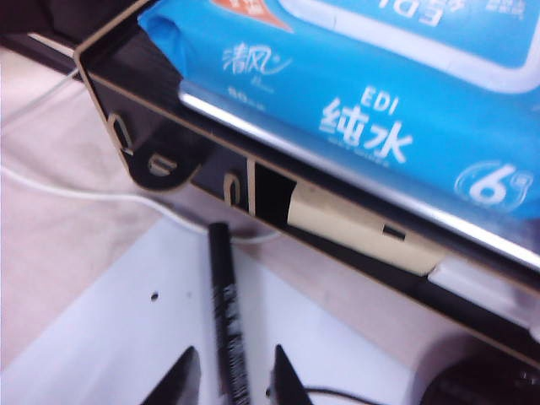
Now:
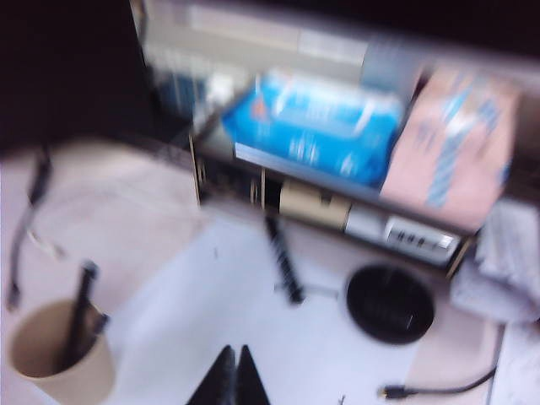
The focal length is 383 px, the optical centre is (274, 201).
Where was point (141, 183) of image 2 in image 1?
[27, 126]
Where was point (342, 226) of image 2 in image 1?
[426, 272]
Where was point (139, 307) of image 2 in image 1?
out of view
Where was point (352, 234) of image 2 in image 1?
[444, 287]
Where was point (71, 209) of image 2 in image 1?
out of view
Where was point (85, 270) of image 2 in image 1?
out of view
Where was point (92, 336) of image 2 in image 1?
out of view
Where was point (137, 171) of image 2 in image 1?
[23, 99]
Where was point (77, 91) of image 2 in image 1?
out of view
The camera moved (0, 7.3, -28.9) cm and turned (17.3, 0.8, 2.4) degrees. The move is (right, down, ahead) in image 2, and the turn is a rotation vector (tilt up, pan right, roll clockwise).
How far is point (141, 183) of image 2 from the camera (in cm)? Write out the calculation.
Same point in image 1: (27, 126)
Lens distortion: small
With the camera's turn undone = (27, 126) rotated by (-17.3, -0.8, -2.4) degrees = (21, 253)
Parallax in x = 21 − 141 = -120 px
Pixels from centre = 21 − 274 = -253 px
Depth = (focal length × move right − pixels from centre × move ahead) ÷ parallax = (383 × 0 − (-253) × (-28.9)) ÷ (-120) = (0 − 7311.7) ÷ (-120) = -7311.7 ÷ (-120) = 60.9 cm
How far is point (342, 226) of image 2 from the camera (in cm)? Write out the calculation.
Same point in image 1: (426, 272)
Lens distortion: small
With the camera's turn undone = (426, 272) rotated by (-17.3, -0.8, -2.4) degrees = (442, 395)
Parallax in y = 395 − 226 = 169 px
Pixels from centre = 395 − 201 = 194 px
Depth = (focal length × move down − pixels from centre × move ahead) ÷ parallax = (383 × 7.3 − 194 × (-28.9)) ÷ 169 = (2795.9 − (-5606.6)) ÷ 169 = 8402.5 ÷ 169 = 49.7 cm
